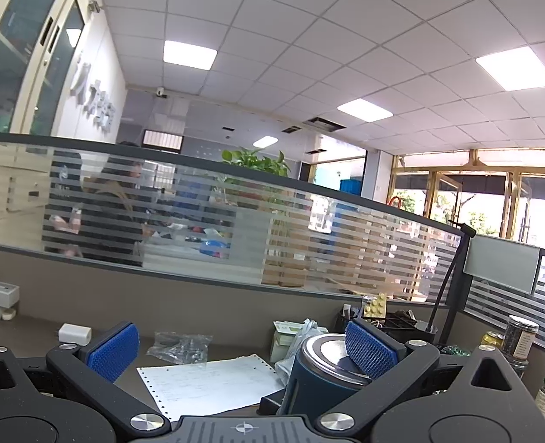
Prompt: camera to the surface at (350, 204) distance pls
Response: 0.628 m

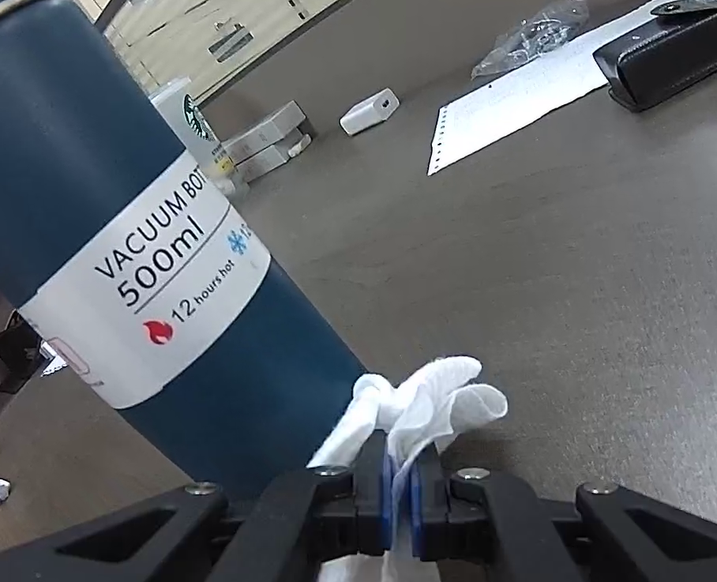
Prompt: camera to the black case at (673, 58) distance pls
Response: 0.242 m

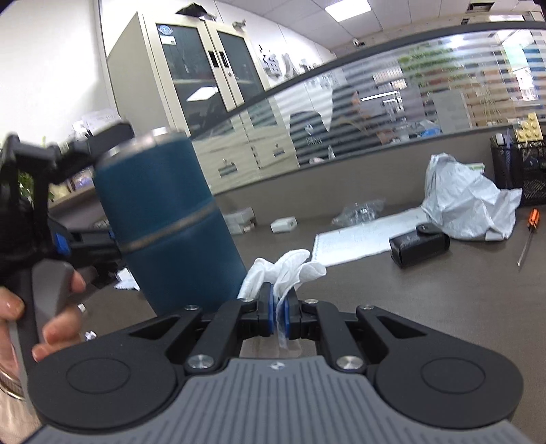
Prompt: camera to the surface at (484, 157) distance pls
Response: 0.357 m

